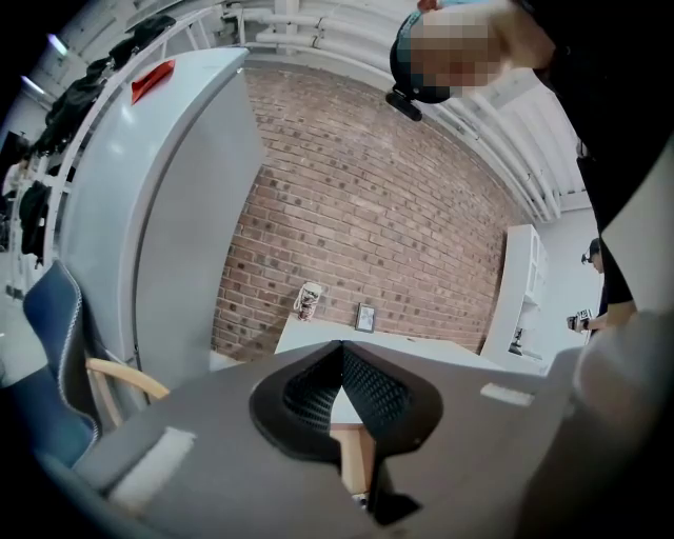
Can you estimate how far the cup @ (309, 300) is from the spot at (461, 236) (mm)? ~1172 millimeters
In this picture, how far from the camera is the cup @ (309, 300) (mm)? ~708 millimeters
is the spot at (198, 181) further away than 200 millimeters from cam
Write 1 for yes and 0 for no. 1
Which lies at a shorter distance from the camera: the spot at (248, 332) or the spot at (461, 236)? the spot at (248, 332)
Compute the depth of the spot at (384, 321) in camera coordinates. Report lengths in mm. ~916 millimeters
